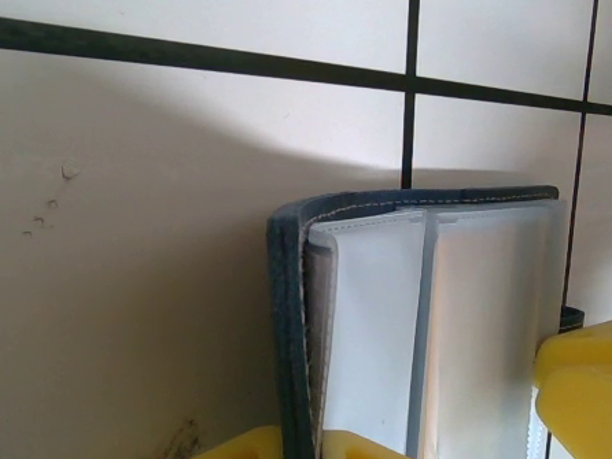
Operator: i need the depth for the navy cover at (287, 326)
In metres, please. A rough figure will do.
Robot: ~0.07 metres.
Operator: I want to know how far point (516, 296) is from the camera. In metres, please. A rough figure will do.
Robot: ~0.14 metres.
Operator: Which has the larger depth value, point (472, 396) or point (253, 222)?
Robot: Point (472, 396).
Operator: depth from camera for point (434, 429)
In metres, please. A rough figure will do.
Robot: ~0.12 metres.
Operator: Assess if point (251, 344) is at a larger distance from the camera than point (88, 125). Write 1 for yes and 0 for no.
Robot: 1
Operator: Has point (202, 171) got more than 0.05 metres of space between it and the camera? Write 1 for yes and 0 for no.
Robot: 1
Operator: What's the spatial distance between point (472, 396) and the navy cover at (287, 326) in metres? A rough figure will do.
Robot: ~0.08 metres.
